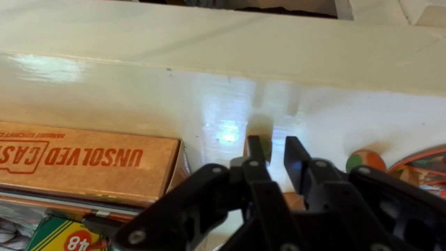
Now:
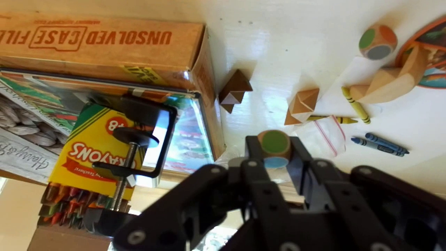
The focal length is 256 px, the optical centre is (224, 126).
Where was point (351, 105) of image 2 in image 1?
hidden
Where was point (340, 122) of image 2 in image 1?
hidden
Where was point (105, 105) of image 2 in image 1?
[67, 218]
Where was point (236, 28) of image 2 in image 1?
[214, 143]
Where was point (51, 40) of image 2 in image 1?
[5, 159]
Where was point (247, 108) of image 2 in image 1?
hidden
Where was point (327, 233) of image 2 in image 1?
on the gripper
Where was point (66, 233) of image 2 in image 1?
out of view
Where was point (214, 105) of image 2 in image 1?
hidden
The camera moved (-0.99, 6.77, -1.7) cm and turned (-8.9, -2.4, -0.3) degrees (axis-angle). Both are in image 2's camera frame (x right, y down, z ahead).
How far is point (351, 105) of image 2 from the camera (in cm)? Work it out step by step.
Match in image 1: hidden, so can't triangulate
Depth by eye ≈ 28.9 cm
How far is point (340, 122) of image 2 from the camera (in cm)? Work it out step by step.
Match in image 1: hidden, so can't triangulate
Depth by eye ≈ 32.8 cm
